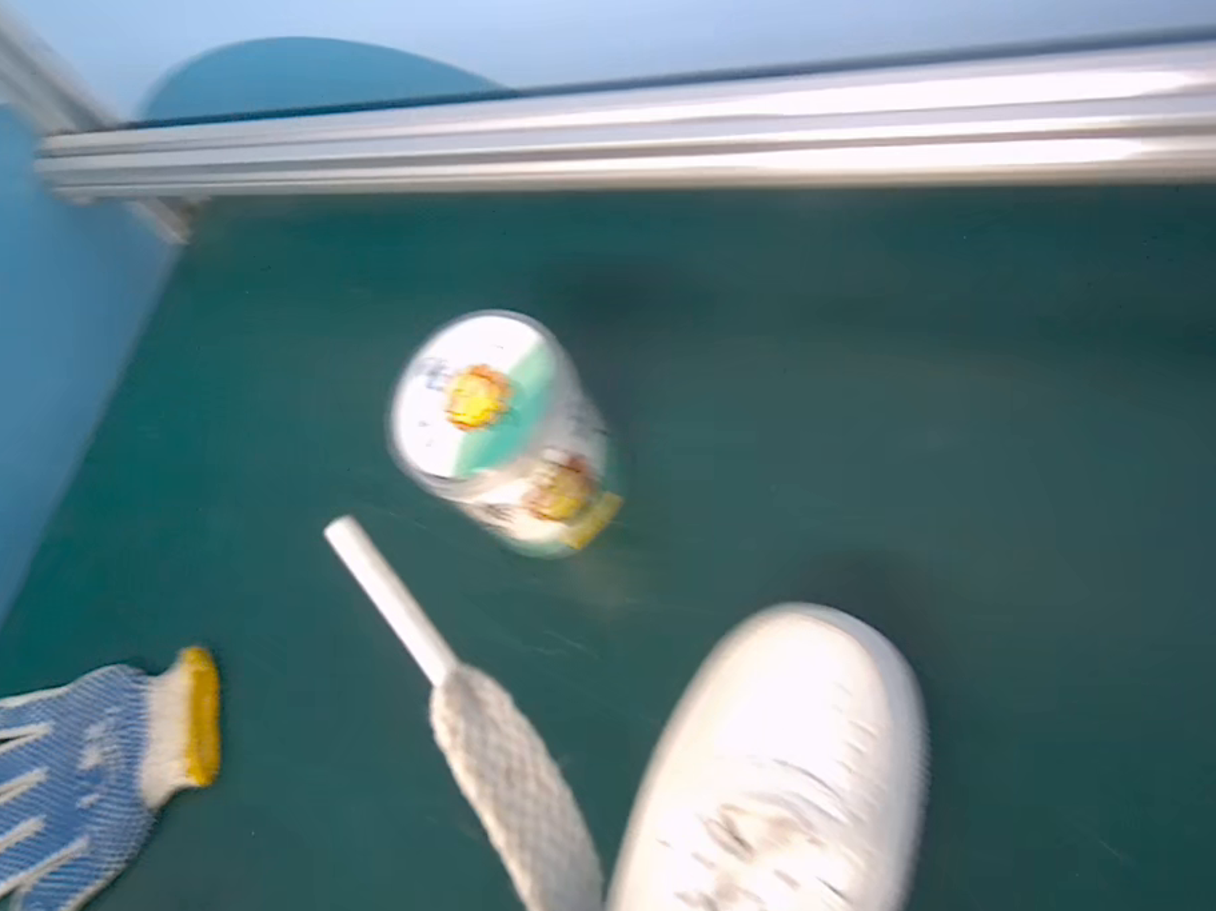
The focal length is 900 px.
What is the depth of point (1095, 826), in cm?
31.1
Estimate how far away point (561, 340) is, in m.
0.498
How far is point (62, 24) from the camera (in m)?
0.593
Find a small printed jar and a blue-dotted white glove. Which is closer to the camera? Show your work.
Small printed jar: pixel (505, 432), depth ≈ 38.0 cm
Blue-dotted white glove: pixel (80, 792), depth ≈ 52.7 cm
Comparison: 38.0 < 52.7
Closer: small printed jar
